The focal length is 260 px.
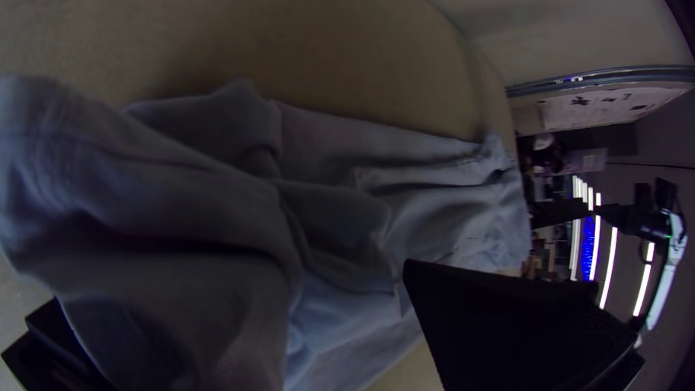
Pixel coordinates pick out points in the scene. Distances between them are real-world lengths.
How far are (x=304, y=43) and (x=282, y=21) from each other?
2.0 cm

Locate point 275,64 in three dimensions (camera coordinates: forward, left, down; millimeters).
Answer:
(127, 38, -72)

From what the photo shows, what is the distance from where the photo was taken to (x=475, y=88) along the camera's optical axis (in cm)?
41.6

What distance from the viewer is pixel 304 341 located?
111mm

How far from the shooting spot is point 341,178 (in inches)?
5.87

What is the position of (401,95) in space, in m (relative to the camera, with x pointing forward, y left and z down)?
(0.224, -0.050, -0.090)

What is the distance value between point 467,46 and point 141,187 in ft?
1.892

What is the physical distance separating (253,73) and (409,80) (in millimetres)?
172

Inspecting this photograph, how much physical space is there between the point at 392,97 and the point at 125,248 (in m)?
0.213

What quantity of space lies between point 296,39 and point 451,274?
149 millimetres

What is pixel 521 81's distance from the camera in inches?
26.67

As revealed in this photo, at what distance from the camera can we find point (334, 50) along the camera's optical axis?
0.539 ft

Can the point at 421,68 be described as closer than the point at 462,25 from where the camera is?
Yes

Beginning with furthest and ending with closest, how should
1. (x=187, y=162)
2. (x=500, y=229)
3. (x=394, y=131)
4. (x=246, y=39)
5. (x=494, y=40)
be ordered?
1. (x=494, y=40)
2. (x=500, y=229)
3. (x=394, y=131)
4. (x=246, y=39)
5. (x=187, y=162)

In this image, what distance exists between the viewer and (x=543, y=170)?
3292mm

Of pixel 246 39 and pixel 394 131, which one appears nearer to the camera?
pixel 246 39

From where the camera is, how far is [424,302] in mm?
86

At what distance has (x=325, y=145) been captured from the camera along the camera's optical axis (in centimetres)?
14.3

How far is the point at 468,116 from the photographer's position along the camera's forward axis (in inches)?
14.16

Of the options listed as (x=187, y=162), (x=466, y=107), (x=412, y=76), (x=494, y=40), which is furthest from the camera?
(x=494, y=40)

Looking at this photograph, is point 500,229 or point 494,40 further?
point 494,40

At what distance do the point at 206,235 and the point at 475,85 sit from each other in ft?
1.621

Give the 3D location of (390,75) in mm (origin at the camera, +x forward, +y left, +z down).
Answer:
(215, -40, -106)
